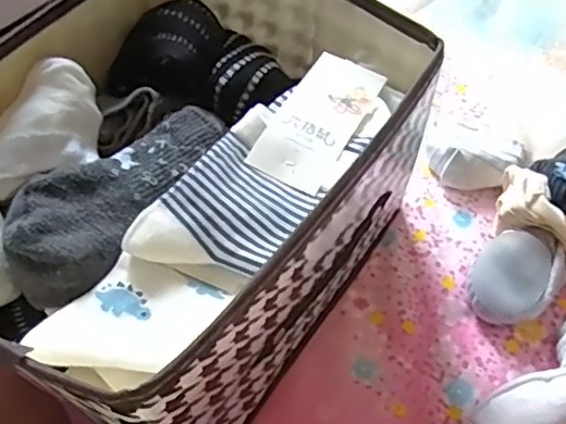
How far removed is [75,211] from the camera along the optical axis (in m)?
0.313

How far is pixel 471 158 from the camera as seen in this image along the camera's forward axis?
1.529ft

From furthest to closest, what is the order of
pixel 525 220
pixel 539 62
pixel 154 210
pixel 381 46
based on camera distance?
pixel 539 62
pixel 525 220
pixel 381 46
pixel 154 210

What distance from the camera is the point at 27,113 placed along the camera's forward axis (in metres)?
0.342

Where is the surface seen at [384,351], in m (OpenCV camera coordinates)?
(0.067, 0.092, 0.406)

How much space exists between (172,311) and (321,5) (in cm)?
22.0

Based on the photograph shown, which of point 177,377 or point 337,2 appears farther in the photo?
point 337,2

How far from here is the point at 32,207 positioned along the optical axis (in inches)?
12.16

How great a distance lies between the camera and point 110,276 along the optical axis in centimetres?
30.4

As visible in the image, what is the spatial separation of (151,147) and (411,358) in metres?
0.215

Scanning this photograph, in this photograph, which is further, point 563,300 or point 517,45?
point 517,45

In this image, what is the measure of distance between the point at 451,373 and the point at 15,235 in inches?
10.88

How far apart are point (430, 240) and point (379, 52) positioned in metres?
0.150

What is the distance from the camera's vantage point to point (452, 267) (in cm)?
44.3

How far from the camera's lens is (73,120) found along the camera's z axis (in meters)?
0.345

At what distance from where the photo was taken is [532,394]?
0.347 meters

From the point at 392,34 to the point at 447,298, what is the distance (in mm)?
186

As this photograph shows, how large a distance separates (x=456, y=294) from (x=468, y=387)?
0.068 meters

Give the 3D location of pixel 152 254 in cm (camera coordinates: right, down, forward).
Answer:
(-6.3, 2.1, 29.7)

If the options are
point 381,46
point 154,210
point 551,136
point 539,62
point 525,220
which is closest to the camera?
point 154,210

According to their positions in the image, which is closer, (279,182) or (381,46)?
(279,182)

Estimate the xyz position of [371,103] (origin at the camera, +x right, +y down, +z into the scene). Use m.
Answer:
(0.051, -0.062, 0.352)

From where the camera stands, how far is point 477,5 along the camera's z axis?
24.94 inches
